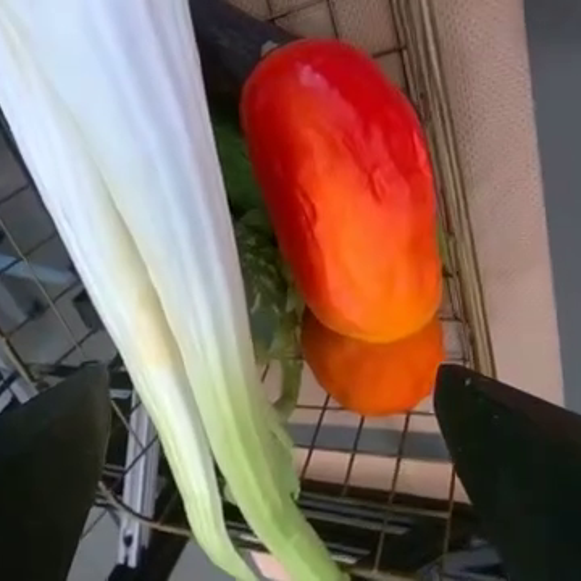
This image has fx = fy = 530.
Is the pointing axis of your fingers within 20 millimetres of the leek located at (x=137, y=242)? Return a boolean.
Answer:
False
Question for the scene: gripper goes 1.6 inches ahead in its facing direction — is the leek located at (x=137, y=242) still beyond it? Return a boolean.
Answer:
False
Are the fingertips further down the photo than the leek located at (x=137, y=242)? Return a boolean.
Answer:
True
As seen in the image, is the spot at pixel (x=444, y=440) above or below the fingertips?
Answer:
Below
